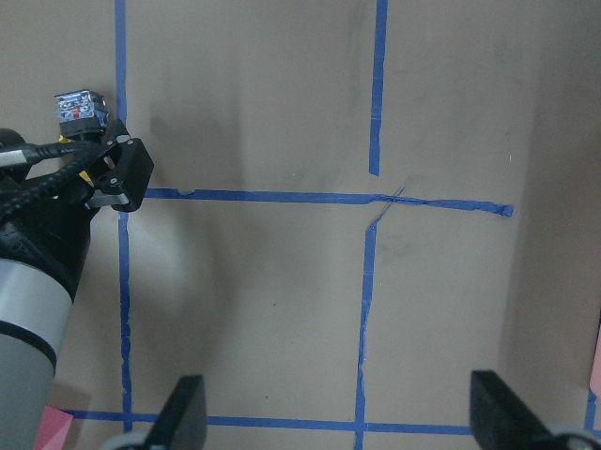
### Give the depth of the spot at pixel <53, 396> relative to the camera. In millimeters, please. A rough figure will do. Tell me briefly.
About 456 mm from the camera.

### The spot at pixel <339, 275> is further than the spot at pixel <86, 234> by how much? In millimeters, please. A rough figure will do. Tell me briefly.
Roughly 126 mm.

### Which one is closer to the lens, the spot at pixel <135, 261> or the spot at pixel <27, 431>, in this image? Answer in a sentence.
That would be the spot at pixel <27, 431>.

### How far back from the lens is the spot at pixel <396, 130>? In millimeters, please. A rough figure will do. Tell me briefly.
409 mm, roughly.

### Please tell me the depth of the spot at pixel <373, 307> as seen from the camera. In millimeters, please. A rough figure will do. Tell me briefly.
Estimated at 434 mm.

